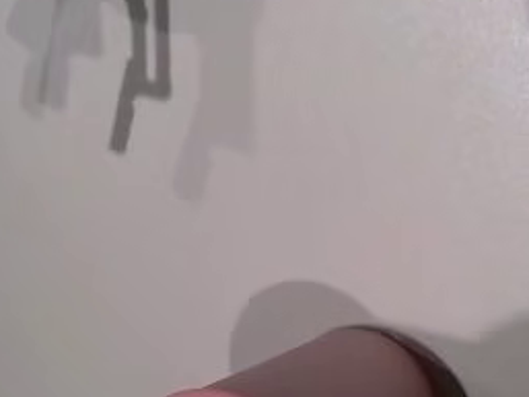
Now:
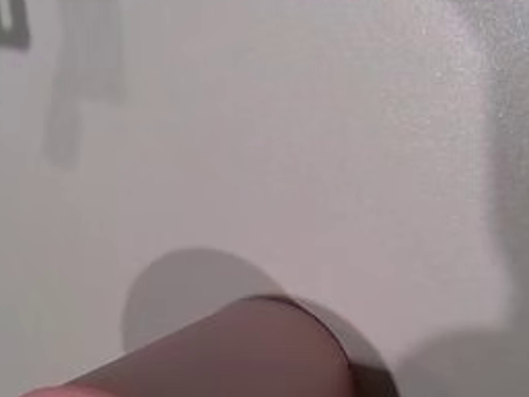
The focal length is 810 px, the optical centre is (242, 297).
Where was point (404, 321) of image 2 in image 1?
[486, 356]
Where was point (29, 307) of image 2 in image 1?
[147, 321]
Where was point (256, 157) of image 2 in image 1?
[364, 206]
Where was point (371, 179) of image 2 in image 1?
[465, 232]
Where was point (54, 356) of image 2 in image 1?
[165, 366]
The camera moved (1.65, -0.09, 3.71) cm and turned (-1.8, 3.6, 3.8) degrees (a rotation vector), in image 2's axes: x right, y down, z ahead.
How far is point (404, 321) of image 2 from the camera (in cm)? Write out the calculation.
Match in image 1: (486, 356)
Lens distortion: small
Without the rotation = (486, 356) rotated by (1.8, -3.6, -3.8) degrees = (434, 315)
Shift in x = 434 − 404 = 30 px
Pixels from centre = 434 − 242 = 192 px
Depth = (focal length × move right − pixels from centre × move ahead) / shift = (810 × 1.65 − 192 × 3.71) / 30 = (1336.5 − 712.32) / 30 = 624.18 / 30 = 20.8 cm
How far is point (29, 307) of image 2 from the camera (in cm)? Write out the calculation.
Match in image 1: (147, 321)
Lens distortion: small
Without the rotation = (147, 321) rotated by (1.8, -3.6, -3.8) degrees = (96, 304)
Shift in x = 96 − 29 = 67 px
Pixels from centre = 96 − 242 = -146 px
Depth = (focal length × move right − pixels from centre × move ahead) / shift = (810 × 1.65 − (-146) × 3.71) / 67 = (1336.5 − (-541.66)) / 67 = 1878.16 / 67 = 28.0 cm
